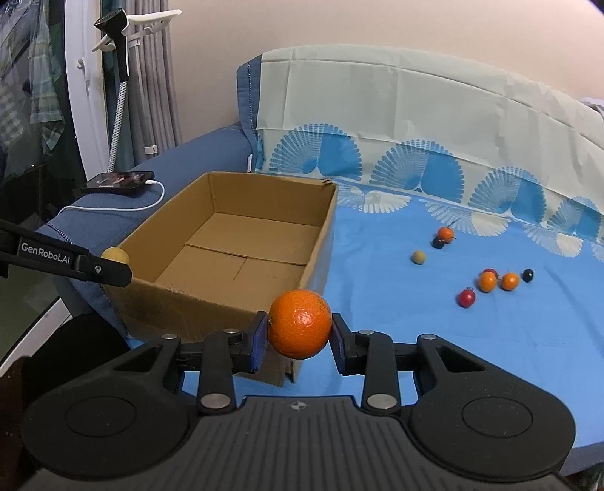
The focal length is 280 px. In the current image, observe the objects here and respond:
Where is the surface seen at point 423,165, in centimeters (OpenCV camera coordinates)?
(34.3, -24.2, 70.2)

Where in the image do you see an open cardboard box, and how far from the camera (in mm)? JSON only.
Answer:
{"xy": [321, 246], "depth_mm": 377}

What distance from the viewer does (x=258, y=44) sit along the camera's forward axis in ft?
2.635

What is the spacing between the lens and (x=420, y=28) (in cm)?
60.8

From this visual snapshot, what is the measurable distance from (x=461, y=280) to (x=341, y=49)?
0.676m

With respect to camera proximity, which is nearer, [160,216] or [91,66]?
[160,216]

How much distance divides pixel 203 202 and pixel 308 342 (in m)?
0.521

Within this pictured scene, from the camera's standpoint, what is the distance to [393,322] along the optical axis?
417 mm

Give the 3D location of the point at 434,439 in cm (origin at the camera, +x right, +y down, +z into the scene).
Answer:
(2.6, 3.6, 4.2)

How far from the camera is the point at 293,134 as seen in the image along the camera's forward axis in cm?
76.8

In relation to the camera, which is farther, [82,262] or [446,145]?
[446,145]

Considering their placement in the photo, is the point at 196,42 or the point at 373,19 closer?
the point at 373,19

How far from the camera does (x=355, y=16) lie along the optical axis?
65.2cm

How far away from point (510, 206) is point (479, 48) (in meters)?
0.514

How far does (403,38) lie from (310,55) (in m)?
0.312

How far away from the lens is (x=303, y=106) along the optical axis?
0.732 metres

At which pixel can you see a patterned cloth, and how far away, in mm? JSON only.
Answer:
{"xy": [415, 125], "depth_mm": 666}

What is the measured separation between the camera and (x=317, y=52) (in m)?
0.661

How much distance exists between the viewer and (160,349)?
82 millimetres

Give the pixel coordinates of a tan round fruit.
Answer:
[114, 255]

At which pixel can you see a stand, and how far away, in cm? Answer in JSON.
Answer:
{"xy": [120, 94], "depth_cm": 66.7}
